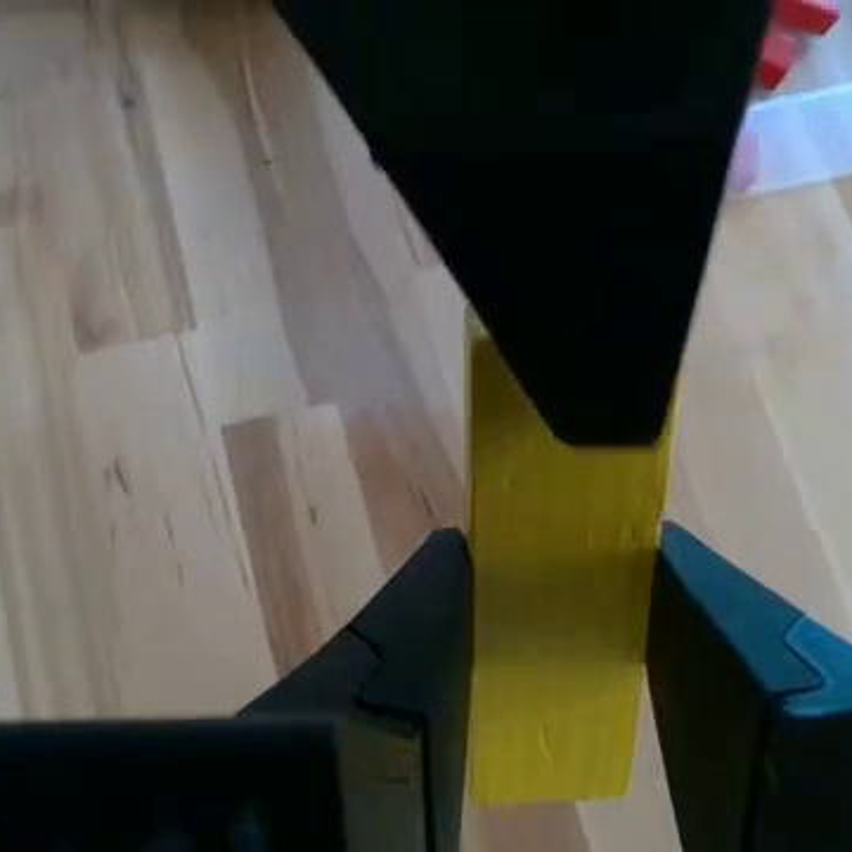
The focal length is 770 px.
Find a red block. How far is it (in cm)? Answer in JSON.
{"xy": [784, 39], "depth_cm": 39.3}
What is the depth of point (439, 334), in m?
0.316
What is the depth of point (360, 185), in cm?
33.0
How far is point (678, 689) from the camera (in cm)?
7.8
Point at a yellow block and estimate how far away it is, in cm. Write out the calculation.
Pixel: (569, 500)
Edges: (474, 569), (651, 571)
Span in pixels = √((651 − 474)² + (571 − 569)²) = 177 px
Physical span ≈ 2.2 cm
Distance from the camera = focal length × physical span / span in pixels = 770 × 2.2 / 177 = 9.6 cm
